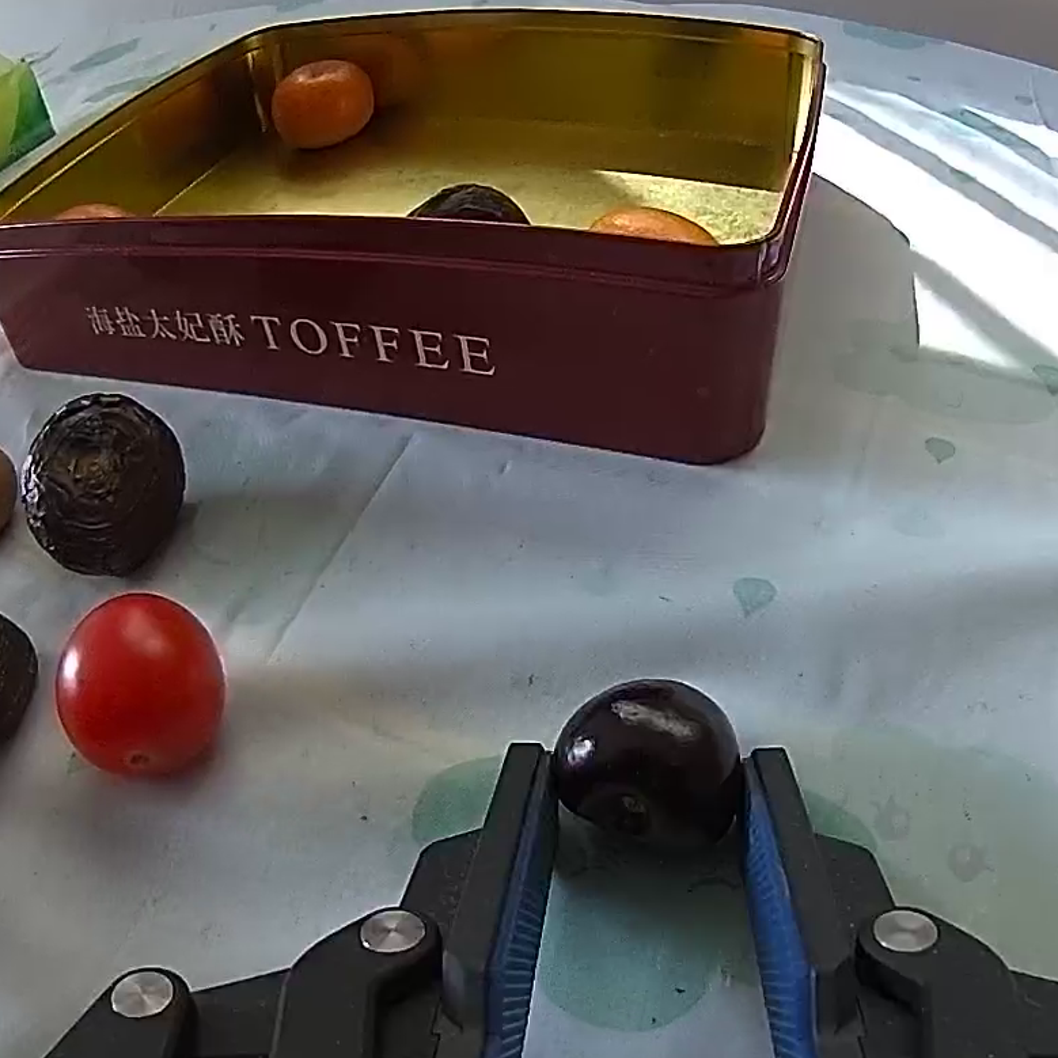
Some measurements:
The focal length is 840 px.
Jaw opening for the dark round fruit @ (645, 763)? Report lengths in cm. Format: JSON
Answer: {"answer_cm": 2.6}
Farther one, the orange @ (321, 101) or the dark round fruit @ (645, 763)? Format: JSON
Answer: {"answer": "orange"}
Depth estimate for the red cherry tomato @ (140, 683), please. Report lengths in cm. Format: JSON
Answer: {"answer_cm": 11.2}
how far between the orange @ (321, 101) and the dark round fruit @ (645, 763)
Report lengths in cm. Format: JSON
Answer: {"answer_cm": 29.0}
